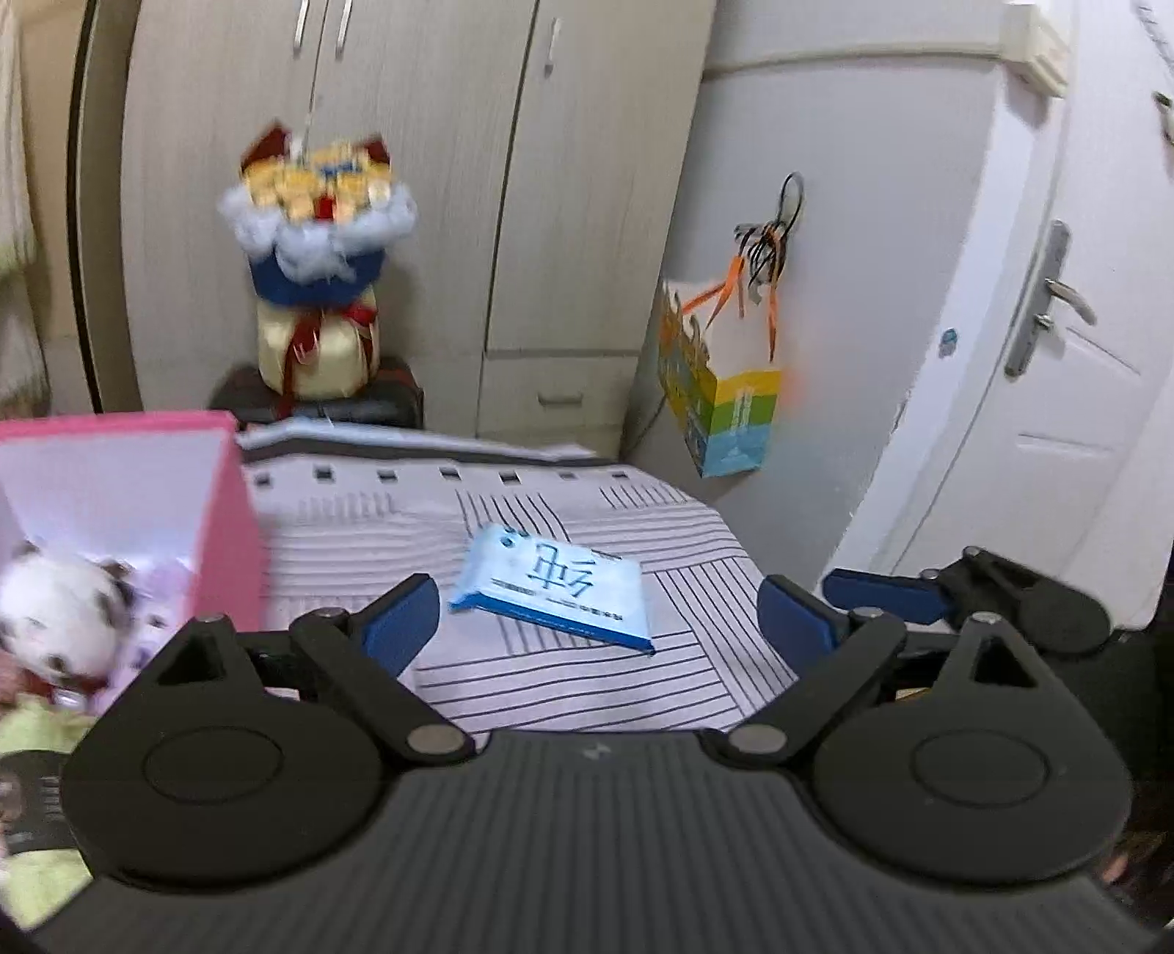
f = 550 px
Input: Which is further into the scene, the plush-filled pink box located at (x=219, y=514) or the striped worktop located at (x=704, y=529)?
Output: striped worktop
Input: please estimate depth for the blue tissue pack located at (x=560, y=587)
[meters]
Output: 0.333
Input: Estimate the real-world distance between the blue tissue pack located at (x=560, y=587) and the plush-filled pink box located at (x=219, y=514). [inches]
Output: 8.0
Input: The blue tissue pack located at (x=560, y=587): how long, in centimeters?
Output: 11.9
